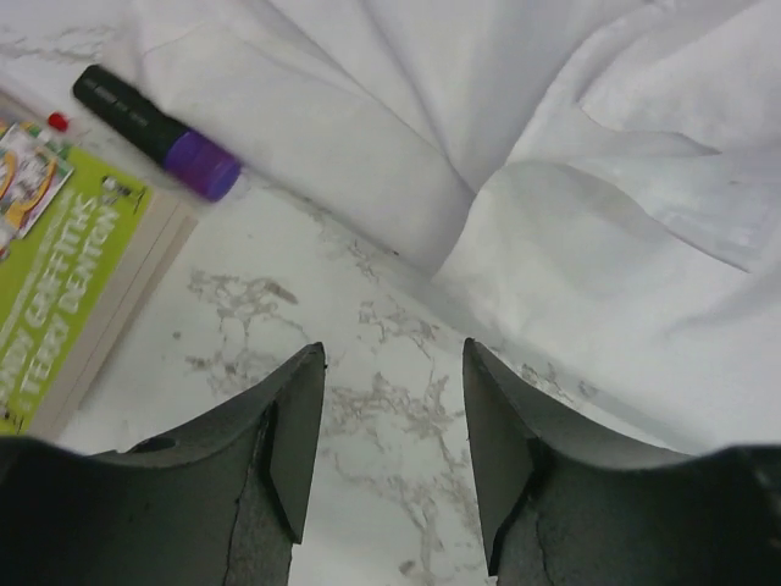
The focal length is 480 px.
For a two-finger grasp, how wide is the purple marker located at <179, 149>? 2.2 centimeters
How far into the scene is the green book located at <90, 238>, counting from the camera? 20.8 centimeters
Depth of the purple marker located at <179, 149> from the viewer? 24.7 centimeters
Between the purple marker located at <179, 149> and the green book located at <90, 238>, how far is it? 6.8 centimeters
